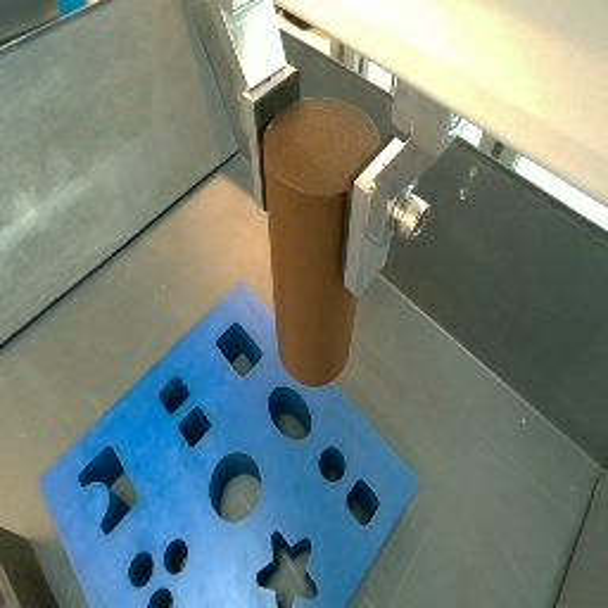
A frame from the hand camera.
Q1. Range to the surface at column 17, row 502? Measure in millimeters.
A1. about 352 millimeters

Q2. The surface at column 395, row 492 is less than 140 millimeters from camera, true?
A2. no

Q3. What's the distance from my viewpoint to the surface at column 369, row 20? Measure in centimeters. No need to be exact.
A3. about 8 centimeters

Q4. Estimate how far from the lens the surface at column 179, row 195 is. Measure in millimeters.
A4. about 530 millimeters

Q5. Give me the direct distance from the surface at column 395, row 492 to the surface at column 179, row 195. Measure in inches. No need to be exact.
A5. about 16 inches

